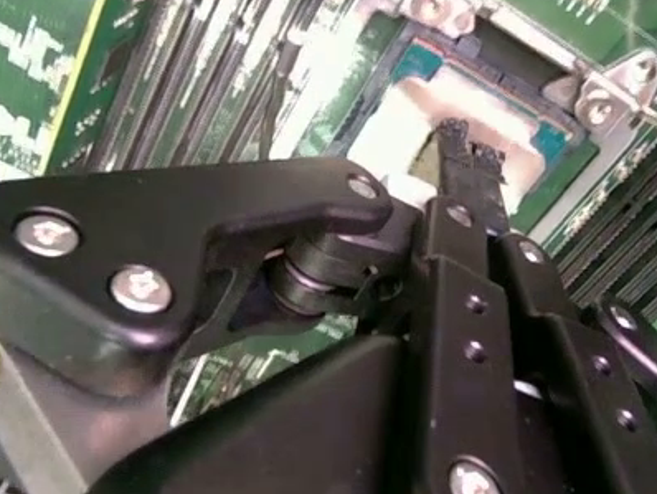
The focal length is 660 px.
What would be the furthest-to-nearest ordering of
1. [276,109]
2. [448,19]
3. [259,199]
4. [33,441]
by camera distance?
[276,109] > [448,19] > [259,199] > [33,441]

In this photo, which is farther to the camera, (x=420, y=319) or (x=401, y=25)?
(x=401, y=25)

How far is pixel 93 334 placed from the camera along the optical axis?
0.067m

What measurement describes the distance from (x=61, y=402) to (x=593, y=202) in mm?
139

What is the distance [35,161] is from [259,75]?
0.069m

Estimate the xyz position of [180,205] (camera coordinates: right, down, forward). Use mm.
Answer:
(-19, -5, 88)

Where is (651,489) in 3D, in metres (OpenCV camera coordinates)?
(0.036, 0.027, 0.071)

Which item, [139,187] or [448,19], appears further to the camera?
[448,19]

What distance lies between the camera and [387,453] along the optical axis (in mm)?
71

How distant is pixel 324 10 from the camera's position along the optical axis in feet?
0.480

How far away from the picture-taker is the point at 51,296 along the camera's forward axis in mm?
67

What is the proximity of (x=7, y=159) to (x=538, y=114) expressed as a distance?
13.9cm

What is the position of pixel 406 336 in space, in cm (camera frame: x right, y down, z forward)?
(1.2, 1.3, 9.6)

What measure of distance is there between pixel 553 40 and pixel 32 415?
127mm

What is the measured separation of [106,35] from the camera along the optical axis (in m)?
0.132

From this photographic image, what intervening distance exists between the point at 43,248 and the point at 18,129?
12.1 cm

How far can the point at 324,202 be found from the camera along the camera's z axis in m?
0.103

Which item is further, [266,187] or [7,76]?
[7,76]

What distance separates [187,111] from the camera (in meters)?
0.164

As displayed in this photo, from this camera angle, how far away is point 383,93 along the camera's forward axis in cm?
15.0

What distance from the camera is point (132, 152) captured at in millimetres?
172

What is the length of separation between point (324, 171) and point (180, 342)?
4.7cm

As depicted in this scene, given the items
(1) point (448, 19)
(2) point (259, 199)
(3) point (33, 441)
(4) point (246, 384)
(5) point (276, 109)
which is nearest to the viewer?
(3) point (33, 441)
